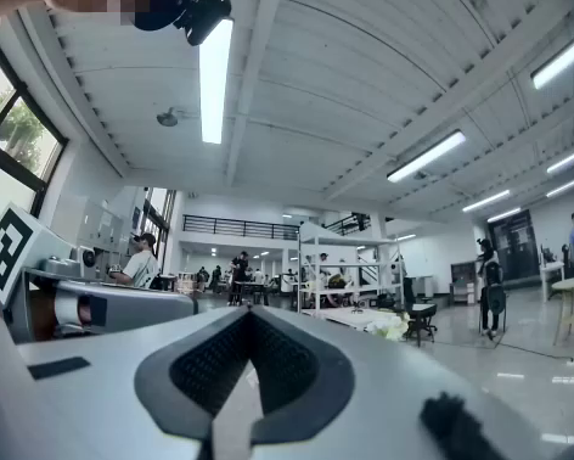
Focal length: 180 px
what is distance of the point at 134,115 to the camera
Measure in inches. I'd estimate 58.1 in.
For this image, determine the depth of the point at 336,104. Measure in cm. 174.0 cm or so.
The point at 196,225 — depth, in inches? 213.0 in or so.
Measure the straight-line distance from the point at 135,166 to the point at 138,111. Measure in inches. They're about 56.3 in apart.
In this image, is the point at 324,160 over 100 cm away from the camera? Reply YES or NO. YES.
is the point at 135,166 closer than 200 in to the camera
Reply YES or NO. YES.
